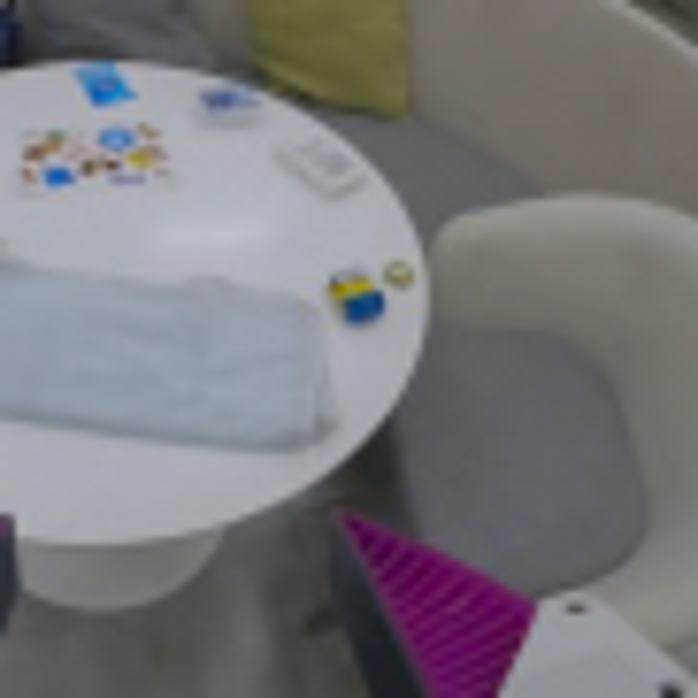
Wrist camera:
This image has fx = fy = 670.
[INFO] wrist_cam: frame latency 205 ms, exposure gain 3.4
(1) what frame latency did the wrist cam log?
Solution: 205 ms
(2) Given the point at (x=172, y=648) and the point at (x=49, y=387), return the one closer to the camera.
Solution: The point at (x=49, y=387)
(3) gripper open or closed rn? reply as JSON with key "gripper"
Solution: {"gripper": "open"}
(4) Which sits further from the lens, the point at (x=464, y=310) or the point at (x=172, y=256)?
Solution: The point at (x=464, y=310)
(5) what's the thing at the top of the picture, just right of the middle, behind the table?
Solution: yellow-green cushion
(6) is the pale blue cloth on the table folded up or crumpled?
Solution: folded up
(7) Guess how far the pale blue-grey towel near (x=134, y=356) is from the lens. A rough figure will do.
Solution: About 62 cm
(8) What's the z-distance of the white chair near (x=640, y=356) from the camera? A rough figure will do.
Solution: About 105 cm
